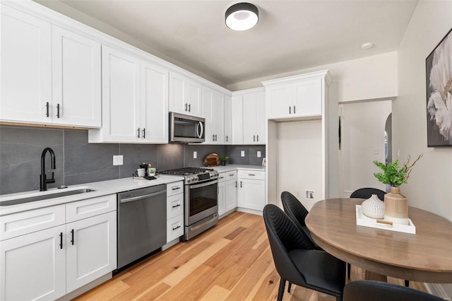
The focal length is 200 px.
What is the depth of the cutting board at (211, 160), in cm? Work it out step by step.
Endpoints: (203, 161), (220, 161)
Real size: about 33.8 cm
Apparent size = 220 - 203 = 17 px
Distance = focal length * real size / apparent size = 200 * 33.8 / 17 = 397.6 cm
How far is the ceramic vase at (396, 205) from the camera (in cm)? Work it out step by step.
Endpoints: (398, 186), (397, 223)
Real size: about 24.1 cm
Apparent size = sqrt((398 - 397)^2 + (223 - 186)^2) = 37 px
Distance = focal length * real size / apparent size = 200 * 24.1 / 37 = 130.3 cm
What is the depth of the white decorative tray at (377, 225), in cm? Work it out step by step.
Endpoints: (355, 215), (415, 226)
Real size: about 38.8 cm
Apparent size = sqrt((415 - 355)^2 + (226 - 215)^2) = 61 px
Distance = focal length * real size / apparent size = 200 * 38.8 / 61 = 127.2 cm
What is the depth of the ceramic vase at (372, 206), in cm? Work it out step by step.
Endpoints: (373, 194), (373, 218)
Real size: about 17.2 cm
Apparent size = 218 - 194 = 24 px
Distance = focal length * real size / apparent size = 200 * 17.2 / 24 = 143.3 cm
